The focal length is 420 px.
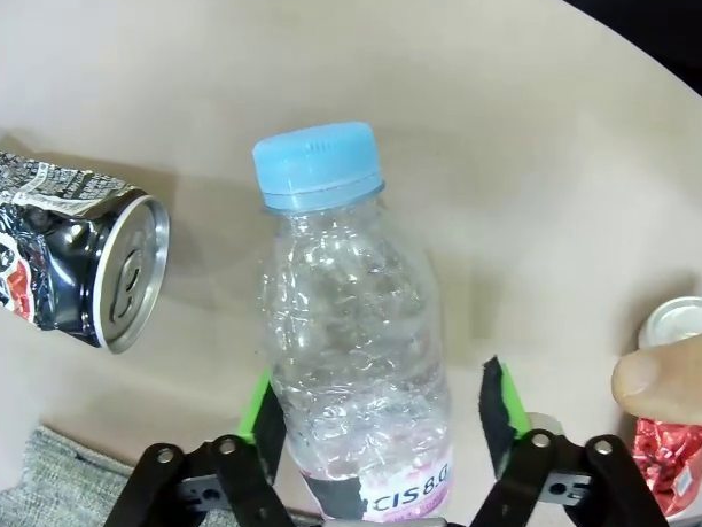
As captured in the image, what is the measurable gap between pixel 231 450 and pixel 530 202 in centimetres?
12.1

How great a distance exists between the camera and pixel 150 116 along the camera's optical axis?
12.3 centimetres

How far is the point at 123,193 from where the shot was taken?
11.1 centimetres

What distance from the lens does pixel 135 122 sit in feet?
0.407

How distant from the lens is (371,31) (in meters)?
0.112

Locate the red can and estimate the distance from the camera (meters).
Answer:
(671, 472), 0.146 meters

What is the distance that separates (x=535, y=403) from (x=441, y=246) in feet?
0.303

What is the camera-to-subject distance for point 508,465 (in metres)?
0.087

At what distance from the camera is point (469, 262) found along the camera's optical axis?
5.61 inches

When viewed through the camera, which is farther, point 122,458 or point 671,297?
point 122,458

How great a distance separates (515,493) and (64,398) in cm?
22.0

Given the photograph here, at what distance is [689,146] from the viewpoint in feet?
0.391

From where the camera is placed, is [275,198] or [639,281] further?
[639,281]

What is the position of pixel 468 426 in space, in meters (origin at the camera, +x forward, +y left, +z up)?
(0.175, -0.054, -0.074)

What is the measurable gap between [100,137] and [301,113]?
0.074 metres

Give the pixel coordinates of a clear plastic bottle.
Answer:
(350, 369)

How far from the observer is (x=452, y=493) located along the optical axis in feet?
0.647

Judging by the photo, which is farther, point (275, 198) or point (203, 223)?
point (203, 223)

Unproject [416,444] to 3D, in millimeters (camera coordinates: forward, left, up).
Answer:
(121, -21, -57)
